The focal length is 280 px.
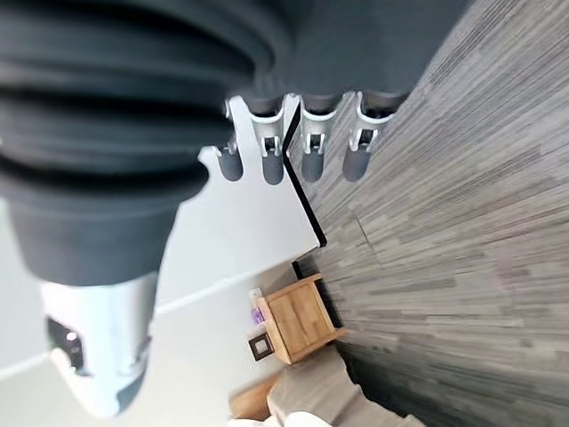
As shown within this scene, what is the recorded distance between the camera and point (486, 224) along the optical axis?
74.2 cm

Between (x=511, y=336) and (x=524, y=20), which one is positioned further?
(x=511, y=336)

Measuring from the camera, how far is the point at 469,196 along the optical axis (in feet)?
2.484

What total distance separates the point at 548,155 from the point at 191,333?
5.649ft

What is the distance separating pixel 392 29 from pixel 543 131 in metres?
0.745

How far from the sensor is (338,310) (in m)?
1.644

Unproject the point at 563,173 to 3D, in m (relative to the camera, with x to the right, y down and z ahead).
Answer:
(0.597, -0.111, 0.565)

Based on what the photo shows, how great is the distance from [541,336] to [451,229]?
33.5cm

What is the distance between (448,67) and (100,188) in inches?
34.93

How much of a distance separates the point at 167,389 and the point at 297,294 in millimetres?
905

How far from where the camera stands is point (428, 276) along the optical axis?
96.8cm

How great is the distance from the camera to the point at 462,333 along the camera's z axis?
915 mm

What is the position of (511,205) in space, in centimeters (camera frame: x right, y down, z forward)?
(57.9, -5.4, 67.3)

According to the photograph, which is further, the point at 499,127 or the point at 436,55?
the point at 436,55

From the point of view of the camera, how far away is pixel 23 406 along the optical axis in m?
1.413

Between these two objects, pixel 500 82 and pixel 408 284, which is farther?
pixel 408 284

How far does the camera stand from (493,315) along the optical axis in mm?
802

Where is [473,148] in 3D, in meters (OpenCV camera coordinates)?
(0.512, -0.200, 0.709)

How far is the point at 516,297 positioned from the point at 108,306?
3.138 ft

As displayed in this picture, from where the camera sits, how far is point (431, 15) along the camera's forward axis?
0.247 feet

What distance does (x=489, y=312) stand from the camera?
2.662 ft

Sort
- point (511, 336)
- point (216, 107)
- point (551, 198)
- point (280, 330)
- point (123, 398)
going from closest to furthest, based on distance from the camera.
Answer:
1. point (216, 107)
2. point (123, 398)
3. point (551, 198)
4. point (511, 336)
5. point (280, 330)

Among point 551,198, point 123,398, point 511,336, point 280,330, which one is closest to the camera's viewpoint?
point 123,398
